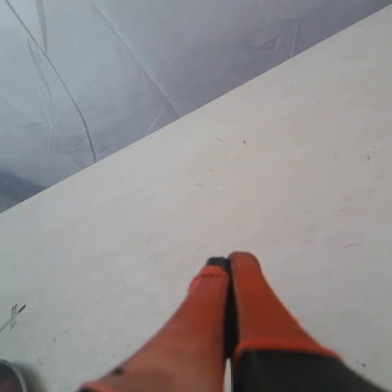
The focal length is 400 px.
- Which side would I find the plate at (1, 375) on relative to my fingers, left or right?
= left
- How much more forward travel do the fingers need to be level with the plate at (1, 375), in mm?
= 228
